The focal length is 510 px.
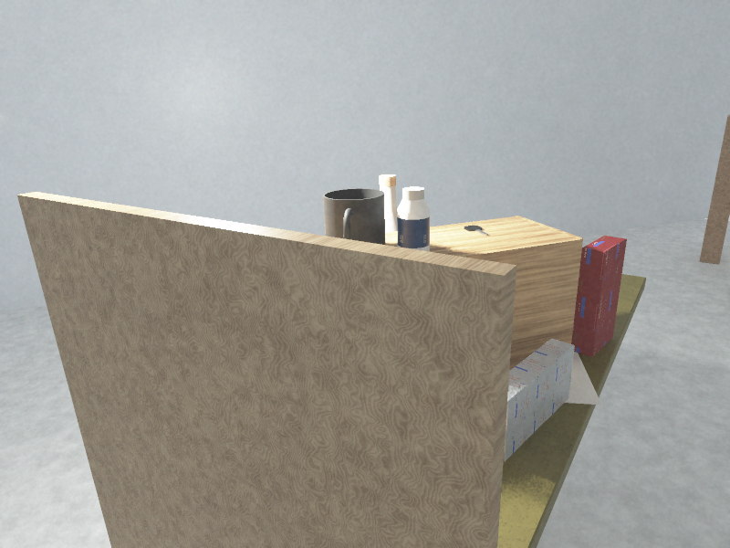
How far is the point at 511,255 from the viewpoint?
0.726 m

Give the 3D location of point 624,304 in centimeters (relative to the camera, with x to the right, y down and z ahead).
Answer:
(55.1, 6.5, 107.7)

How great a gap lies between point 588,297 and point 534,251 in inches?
7.22

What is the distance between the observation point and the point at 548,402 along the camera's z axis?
703mm

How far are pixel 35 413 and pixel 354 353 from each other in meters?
2.179

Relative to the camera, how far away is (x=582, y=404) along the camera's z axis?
74.7 centimetres

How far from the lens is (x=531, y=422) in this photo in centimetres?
67.2

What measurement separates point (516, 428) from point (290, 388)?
362 millimetres

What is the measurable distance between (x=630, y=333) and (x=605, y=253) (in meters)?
1.929

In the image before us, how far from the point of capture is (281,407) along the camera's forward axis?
41.7cm

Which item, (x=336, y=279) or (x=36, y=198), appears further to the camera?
(x=36, y=198)

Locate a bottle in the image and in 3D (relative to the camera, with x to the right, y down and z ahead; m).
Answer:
(413, 220), at (0.066, -0.072, 0.681)

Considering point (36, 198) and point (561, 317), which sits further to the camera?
point (561, 317)

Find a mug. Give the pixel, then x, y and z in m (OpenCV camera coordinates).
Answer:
(355, 215), at (-0.013, -0.080, 0.685)

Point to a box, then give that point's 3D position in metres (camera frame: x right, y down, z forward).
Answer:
(598, 294), at (0.384, 0.034, 0.835)

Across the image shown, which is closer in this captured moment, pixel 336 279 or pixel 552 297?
pixel 336 279

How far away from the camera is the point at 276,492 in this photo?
0.459 metres

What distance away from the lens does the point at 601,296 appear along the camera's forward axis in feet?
2.753

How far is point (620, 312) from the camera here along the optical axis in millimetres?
1039

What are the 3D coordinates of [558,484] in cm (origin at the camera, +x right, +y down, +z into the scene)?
(23.3, 25.3, 60.9)
